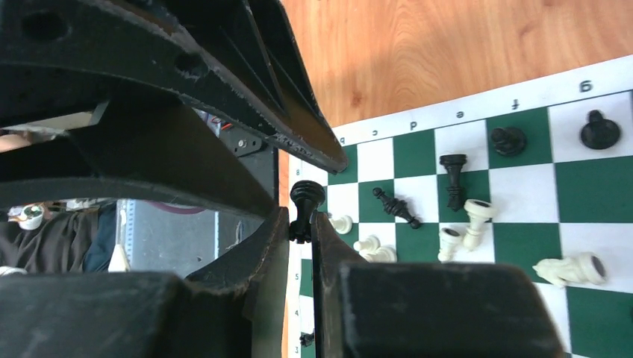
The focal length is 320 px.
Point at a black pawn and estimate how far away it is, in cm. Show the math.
Location: (394, 205)
Edge pixels: (372, 193), (418, 220)
Span in pixels = sqrt((418 - 372)**2 + (220 - 193)**2) = 53 px
Actual span ~ 4.3 cm
Distance = focal length * actual span / span in pixels = 320 * 4.3 / 53 = 26.0 cm
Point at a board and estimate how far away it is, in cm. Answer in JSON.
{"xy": [559, 190], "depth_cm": 19.4}
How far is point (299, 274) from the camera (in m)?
0.335
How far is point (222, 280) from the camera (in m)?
0.070
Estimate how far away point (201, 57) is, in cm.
8.9
